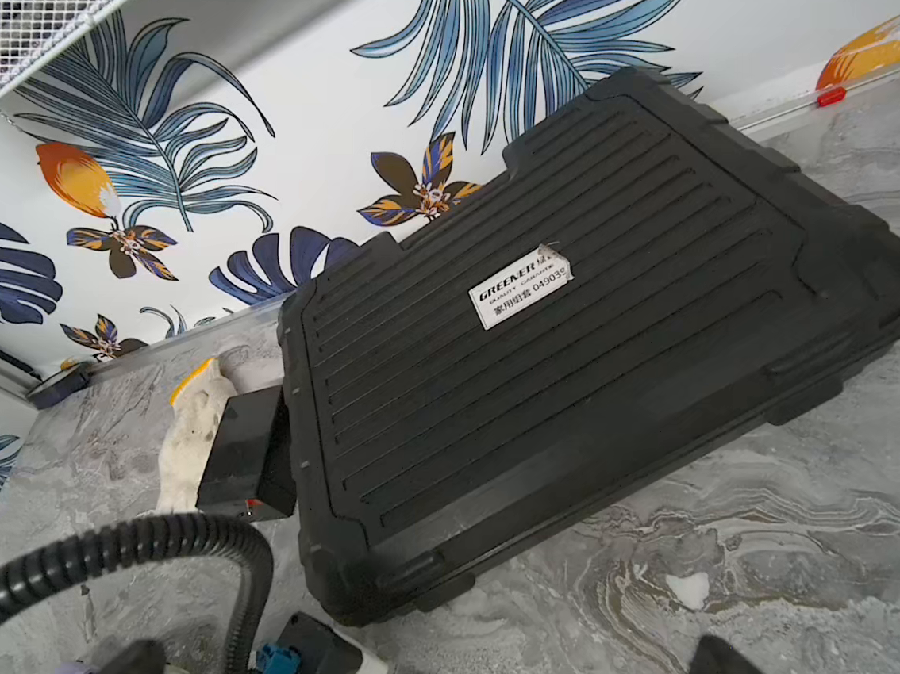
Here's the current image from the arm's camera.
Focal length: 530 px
### How far does the camera sit from the black case located at column 467, row 438?
(A) 92 millimeters
(B) 317 millimeters
(C) 171 millimeters
B

### How long is the black case located at column 467, row 438, as best you can tell?
(A) 162 millimeters
(B) 356 millimeters
(C) 1711 millimeters
(D) 781 millimeters
B

